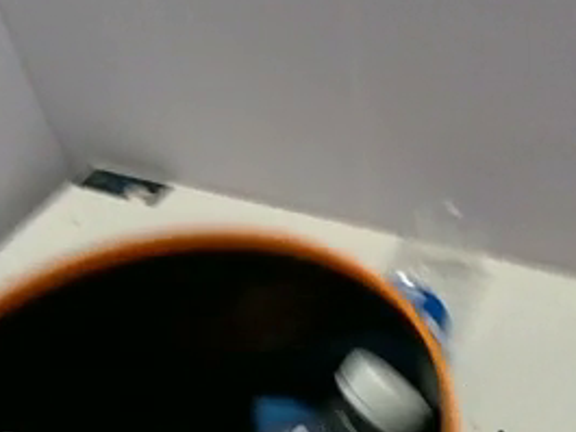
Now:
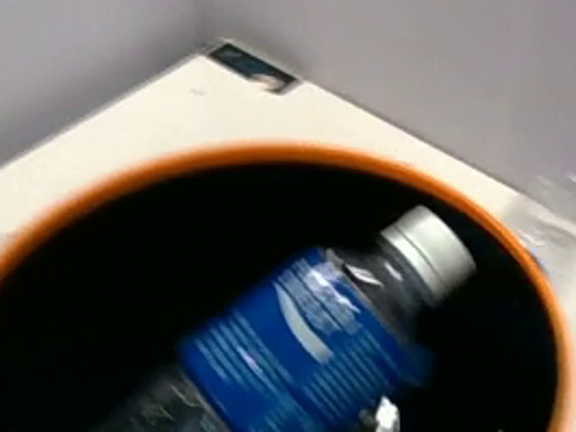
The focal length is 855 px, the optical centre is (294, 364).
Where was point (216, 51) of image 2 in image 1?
[86, 179]
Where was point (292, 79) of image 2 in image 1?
[164, 187]
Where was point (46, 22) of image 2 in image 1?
out of view
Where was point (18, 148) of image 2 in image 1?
out of view
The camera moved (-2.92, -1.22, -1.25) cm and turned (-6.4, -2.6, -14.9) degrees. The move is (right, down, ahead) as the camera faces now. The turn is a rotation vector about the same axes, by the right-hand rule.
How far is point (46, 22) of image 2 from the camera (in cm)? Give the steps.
Match in image 1: out of view, so can't triangulate
Depth by eye ≈ 78.2 cm
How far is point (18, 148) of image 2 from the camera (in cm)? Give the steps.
Match in image 1: out of view, so can't triangulate
Depth by eye ≈ 83.2 cm
